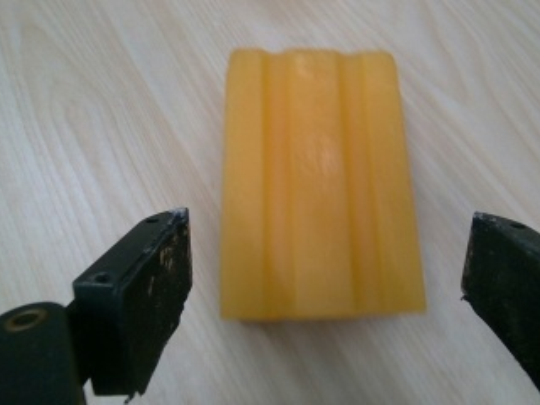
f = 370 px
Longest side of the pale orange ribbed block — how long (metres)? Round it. about 0.11 meters
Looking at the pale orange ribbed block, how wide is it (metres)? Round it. about 0.07 meters
